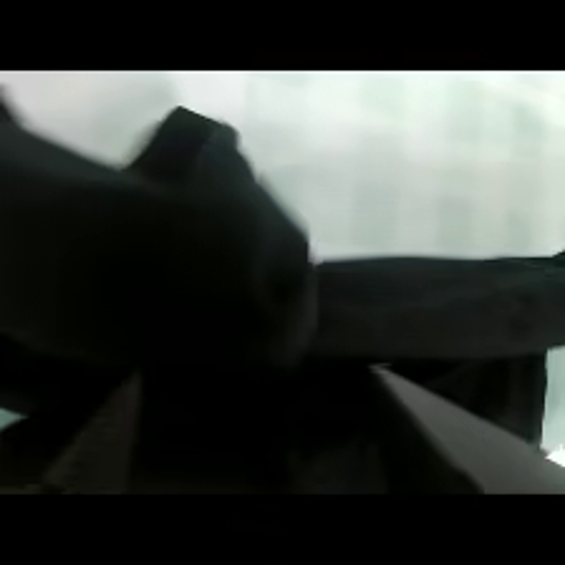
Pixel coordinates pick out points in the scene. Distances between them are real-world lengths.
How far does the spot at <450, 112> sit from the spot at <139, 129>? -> 22 centimetres
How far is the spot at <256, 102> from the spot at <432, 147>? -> 14 centimetres
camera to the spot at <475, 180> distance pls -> 42 centimetres
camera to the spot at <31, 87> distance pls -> 24 centimetres
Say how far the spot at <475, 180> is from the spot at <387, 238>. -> 10 centimetres
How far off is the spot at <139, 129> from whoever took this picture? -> 27 centimetres
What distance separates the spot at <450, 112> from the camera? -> 40 centimetres
